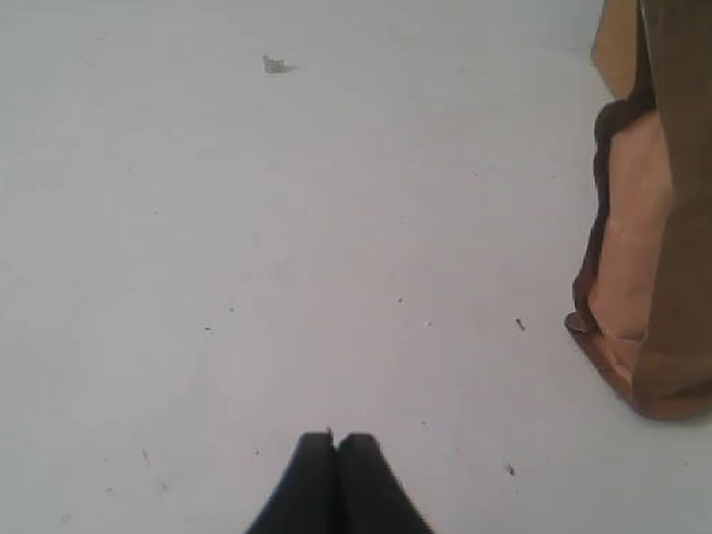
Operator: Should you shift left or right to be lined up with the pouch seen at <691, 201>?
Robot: Right
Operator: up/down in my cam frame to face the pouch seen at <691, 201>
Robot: Up
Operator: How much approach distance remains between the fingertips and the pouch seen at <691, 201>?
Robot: Approximately 109 mm
